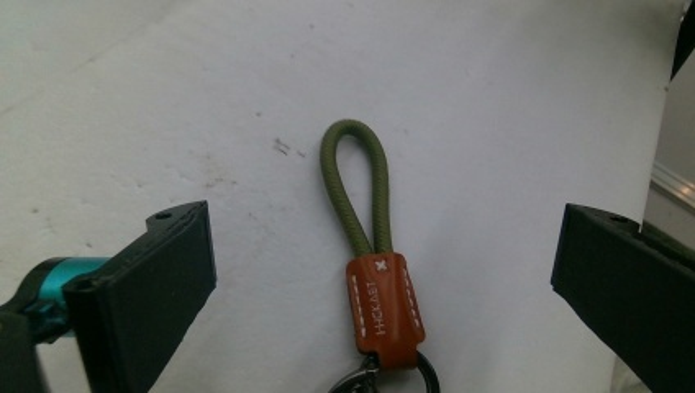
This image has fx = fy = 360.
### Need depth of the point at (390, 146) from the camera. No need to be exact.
The point at (390, 146) sits about 17 centimeters away.

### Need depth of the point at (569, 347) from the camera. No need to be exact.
The point at (569, 347) sits about 14 centimeters away.

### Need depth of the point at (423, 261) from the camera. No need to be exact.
The point at (423, 261) sits about 15 centimeters away.

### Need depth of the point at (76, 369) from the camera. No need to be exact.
The point at (76, 369) sits about 11 centimeters away.

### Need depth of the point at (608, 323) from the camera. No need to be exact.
The point at (608, 323) sits about 8 centimeters away.

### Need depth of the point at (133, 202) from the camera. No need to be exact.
The point at (133, 202) sits about 14 centimeters away.

